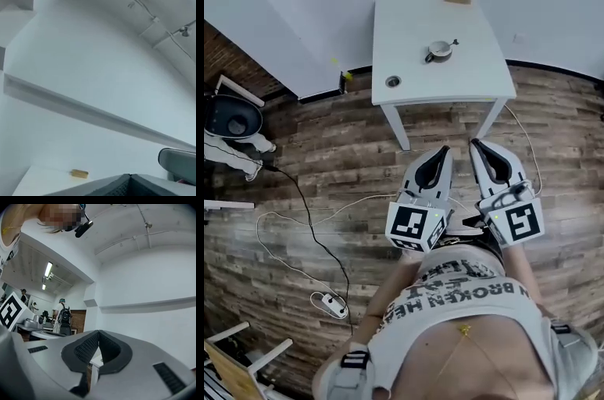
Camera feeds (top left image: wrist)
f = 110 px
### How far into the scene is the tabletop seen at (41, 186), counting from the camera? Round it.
Depth: 57cm.

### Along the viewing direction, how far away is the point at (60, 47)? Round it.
Its depth is about 122cm.

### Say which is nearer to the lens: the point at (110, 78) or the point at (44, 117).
Should be the point at (44, 117).

